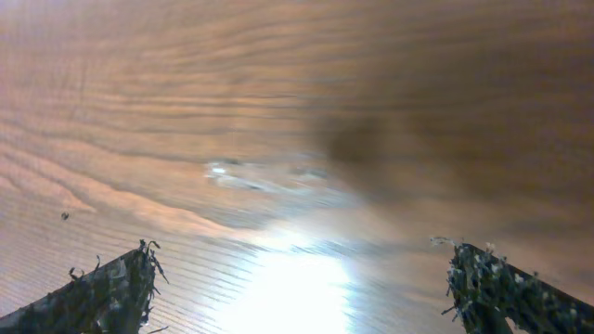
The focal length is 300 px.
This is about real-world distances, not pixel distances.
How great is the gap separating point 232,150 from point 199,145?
0.025m

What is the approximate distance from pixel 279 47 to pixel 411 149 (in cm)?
8.9

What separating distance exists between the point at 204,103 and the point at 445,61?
133 millimetres

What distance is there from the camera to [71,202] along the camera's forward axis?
0.234 metres

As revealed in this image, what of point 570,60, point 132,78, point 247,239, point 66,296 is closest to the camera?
point 66,296

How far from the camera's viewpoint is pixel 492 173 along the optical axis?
128 millimetres

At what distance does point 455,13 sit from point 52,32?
0.292 m

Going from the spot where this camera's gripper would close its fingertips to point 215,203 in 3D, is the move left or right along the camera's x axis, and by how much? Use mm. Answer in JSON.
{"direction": "left", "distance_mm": 47}

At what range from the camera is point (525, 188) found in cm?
12.3

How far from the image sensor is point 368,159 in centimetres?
14.7

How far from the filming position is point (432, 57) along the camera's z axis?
5.36 inches

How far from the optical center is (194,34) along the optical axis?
188 mm

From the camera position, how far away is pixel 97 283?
2.78 inches

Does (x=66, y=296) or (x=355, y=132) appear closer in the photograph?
(x=66, y=296)

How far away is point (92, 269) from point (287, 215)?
0.554 feet

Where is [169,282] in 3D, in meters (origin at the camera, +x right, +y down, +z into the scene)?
(-0.082, 0.077, 0.196)

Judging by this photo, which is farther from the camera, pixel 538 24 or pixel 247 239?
pixel 247 239

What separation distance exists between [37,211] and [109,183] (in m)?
0.092

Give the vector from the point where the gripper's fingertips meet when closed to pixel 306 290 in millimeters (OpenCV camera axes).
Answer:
(7, 32, 65)

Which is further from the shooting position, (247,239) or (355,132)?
(247,239)

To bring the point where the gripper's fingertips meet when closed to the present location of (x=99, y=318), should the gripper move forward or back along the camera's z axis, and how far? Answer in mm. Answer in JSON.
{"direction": "back", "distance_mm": 23}

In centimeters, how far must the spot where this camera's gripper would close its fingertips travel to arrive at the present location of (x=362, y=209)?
6.5

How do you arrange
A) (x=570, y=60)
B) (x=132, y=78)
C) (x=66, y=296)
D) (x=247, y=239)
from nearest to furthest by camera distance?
(x=66, y=296) < (x=570, y=60) < (x=247, y=239) < (x=132, y=78)

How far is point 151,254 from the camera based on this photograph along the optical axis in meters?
0.202

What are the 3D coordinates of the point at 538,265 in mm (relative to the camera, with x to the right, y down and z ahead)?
(100, 41, 122)

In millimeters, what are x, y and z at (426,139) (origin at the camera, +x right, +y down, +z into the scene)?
(60, -12, 137)

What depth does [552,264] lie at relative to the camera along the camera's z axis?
0.120 meters
